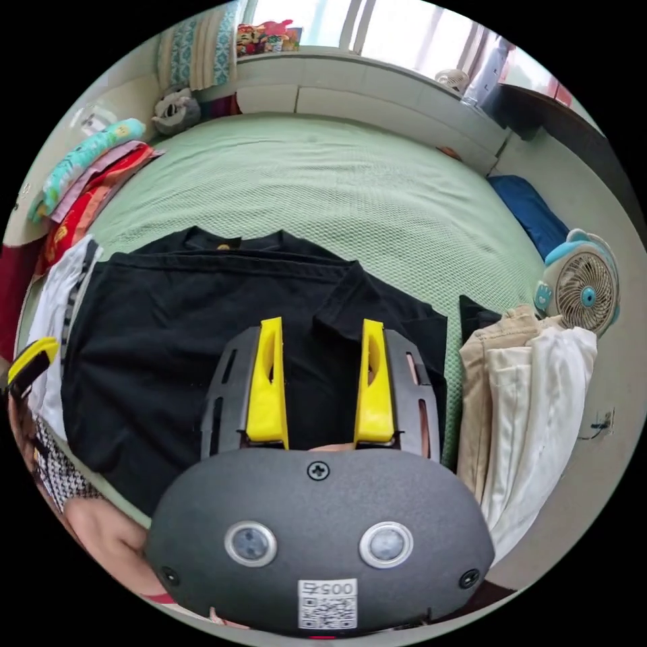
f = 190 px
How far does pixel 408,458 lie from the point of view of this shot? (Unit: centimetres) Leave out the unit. 4.6
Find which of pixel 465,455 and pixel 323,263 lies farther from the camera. pixel 323,263
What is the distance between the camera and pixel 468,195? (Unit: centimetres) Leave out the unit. 46.2
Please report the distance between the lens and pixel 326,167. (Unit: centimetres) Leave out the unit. 36.5
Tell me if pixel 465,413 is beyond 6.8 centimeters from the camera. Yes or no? Yes
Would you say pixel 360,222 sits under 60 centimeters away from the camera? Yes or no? Yes
